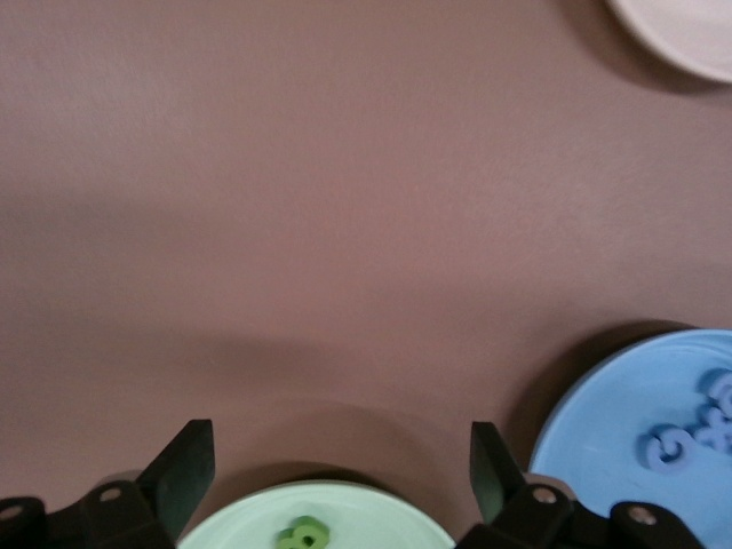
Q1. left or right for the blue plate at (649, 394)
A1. From what I can see, right.

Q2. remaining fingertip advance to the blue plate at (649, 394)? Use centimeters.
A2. About 10.5 centimeters along the axis.

